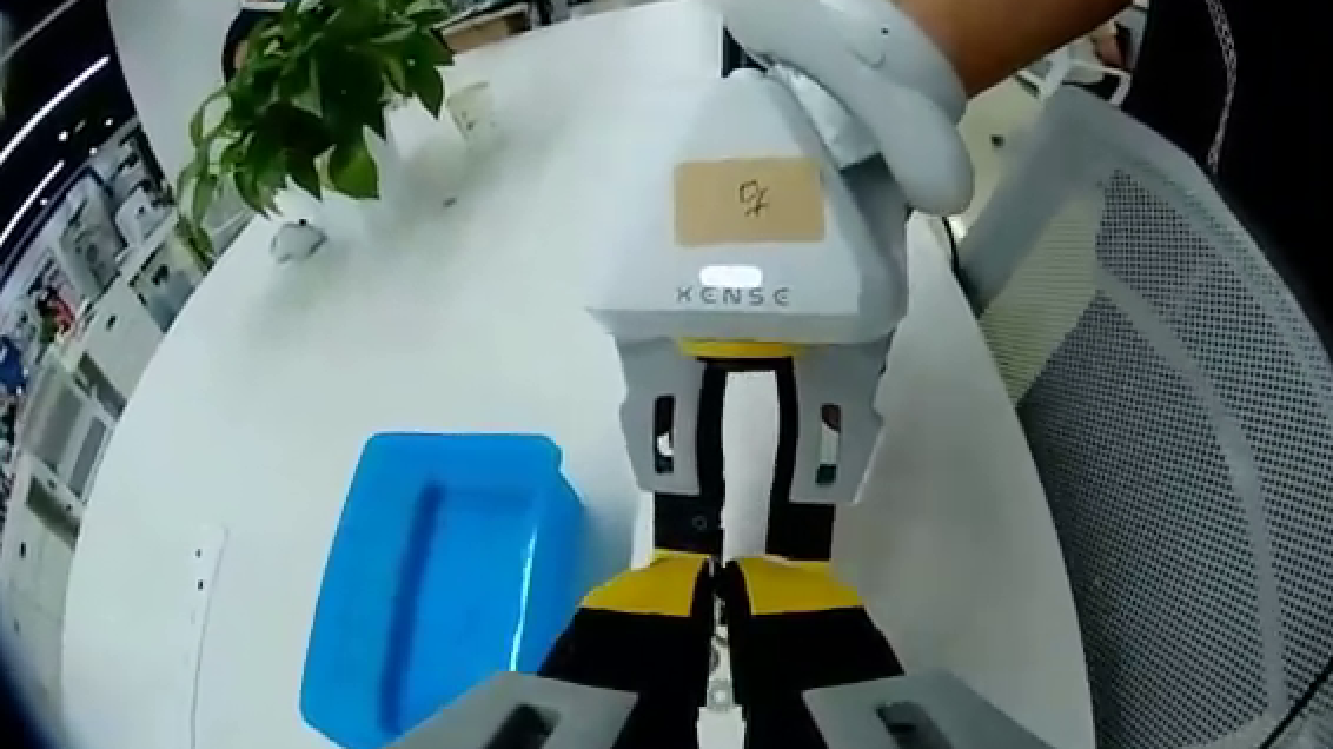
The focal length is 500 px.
Q: Okay, so there's the blue container at pixel (453, 573). Is the tan label farther from the camera than that, or closer?
A: Closer
Q: The tan label is the target. Which way does the blue container at pixel (453, 573) have to move in the image to reach it, right or left?
A: Right
Q: Moving the tan label toward the blue container at pixel (453, 573): up or down, as seen in the picture?
A: Down
